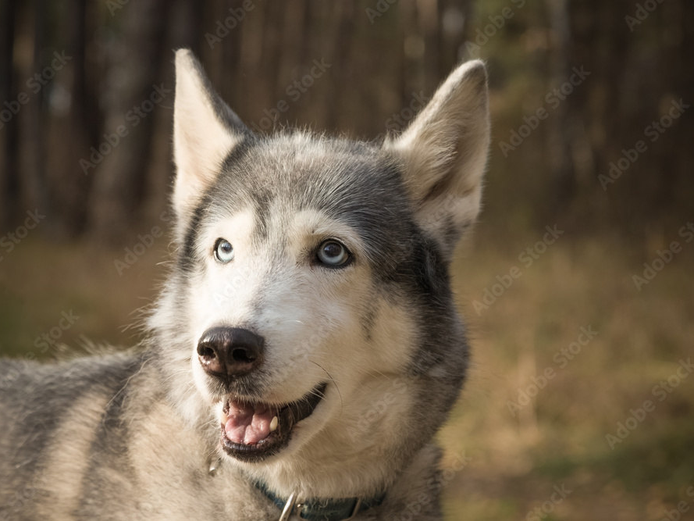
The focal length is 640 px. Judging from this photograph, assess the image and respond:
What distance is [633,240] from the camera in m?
10.1

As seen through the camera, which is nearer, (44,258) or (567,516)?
(567,516)

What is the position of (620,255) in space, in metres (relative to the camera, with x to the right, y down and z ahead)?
(3.94, -0.07, 9.41)

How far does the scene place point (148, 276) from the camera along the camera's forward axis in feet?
29.6

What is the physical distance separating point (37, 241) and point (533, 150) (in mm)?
13340

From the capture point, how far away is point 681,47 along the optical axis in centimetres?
1153

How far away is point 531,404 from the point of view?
6519mm

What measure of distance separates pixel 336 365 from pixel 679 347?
6.11m

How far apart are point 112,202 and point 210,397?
1071 cm

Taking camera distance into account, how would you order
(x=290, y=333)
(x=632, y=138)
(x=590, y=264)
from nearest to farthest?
(x=290, y=333) < (x=590, y=264) < (x=632, y=138)

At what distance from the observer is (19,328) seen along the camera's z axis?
7672mm

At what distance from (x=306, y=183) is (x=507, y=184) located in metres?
13.7

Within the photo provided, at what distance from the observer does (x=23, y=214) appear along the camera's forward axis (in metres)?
17.6

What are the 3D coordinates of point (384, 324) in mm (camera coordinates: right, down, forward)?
(159, 272, 2739)

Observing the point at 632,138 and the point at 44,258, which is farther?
the point at 632,138

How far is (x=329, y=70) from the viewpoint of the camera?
2080cm

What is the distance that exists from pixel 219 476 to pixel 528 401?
454 cm

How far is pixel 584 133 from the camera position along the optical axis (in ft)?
51.6

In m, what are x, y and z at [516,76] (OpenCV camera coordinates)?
(4.68, -5.08, 17.96)

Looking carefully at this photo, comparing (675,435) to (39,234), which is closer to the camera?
(675,435)

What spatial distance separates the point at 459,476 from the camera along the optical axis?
19.2 feet

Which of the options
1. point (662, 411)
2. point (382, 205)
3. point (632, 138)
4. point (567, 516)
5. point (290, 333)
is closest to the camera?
point (290, 333)

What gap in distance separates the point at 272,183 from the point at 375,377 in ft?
3.16
